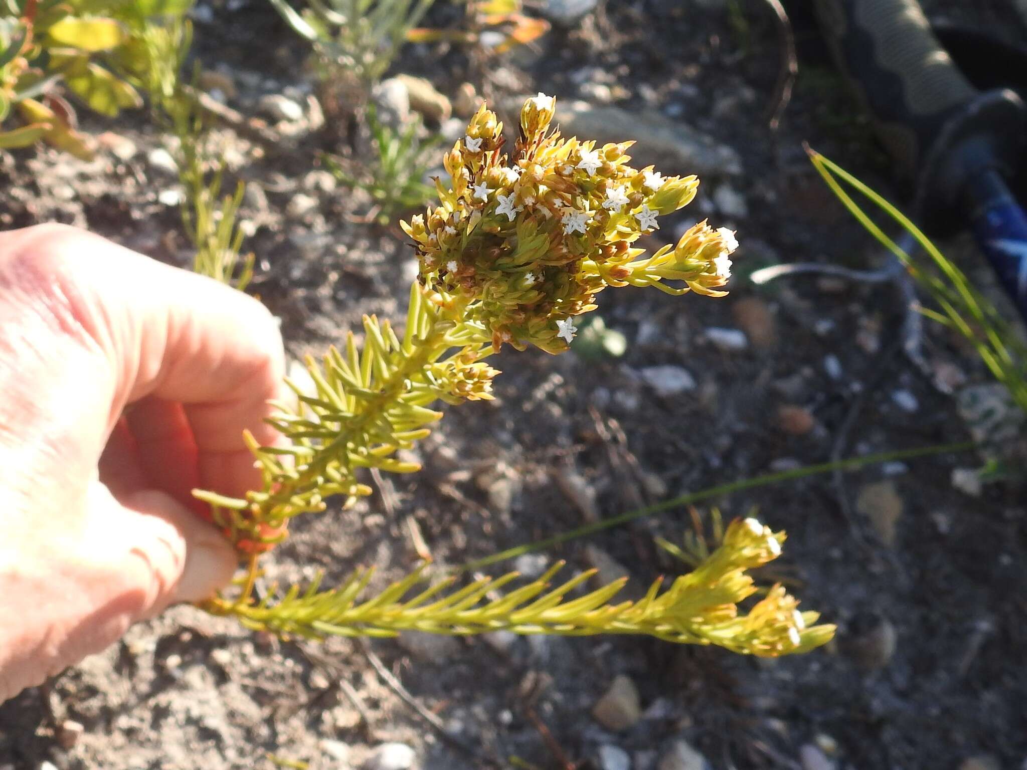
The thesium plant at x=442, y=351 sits 26.1 centimetres from the camera.
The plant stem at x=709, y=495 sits 40.7 centimetres from the camera.
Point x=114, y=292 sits 28.2 centimetres from the camera.
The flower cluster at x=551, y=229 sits 22.3 centimetres from the camera.
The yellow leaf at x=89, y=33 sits 36.3 centimetres from the camera.
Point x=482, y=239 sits 22.7 centimetres from the camera.
